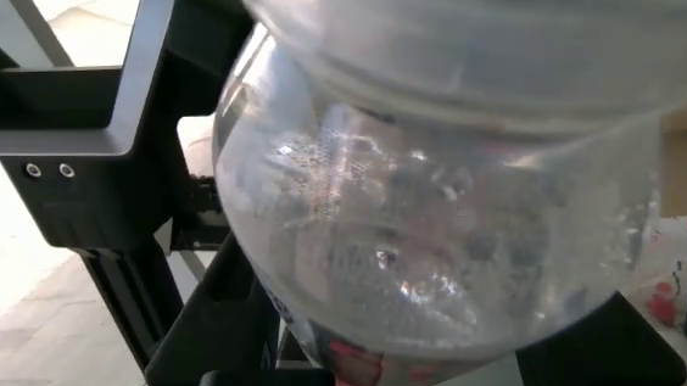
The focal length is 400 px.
The point at (x=141, y=140) appears at a camera distance of 197mm.
The point at (x=67, y=167) appears at a camera distance of 224mm.
The point at (x=43, y=135) appears at a camera distance of 208mm.
The point at (x=79, y=171) appears at a camera distance of 223mm.
